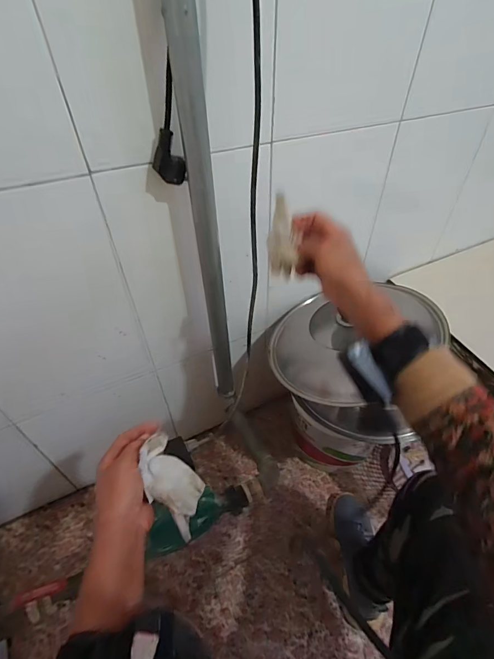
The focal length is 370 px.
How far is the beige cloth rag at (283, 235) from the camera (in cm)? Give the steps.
Edges: (278, 192), (285, 277)
Actual span ≈ 10.4 cm
Span in the image = √((285 - 278)² + (277 - 192)²) = 85 px
Depth = focal length · actual span / span in the image = 370 · 10.4 / 85 = 45.3 cm
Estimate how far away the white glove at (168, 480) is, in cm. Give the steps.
Edges: (159, 431), (186, 542)
Actual span ≈ 13.0 cm
Span in the image = √((186 - 159)² + (542 - 431)²) = 114 px
Depth = focal length · actual span / span in the image = 370 · 13.0 / 114 = 42.2 cm
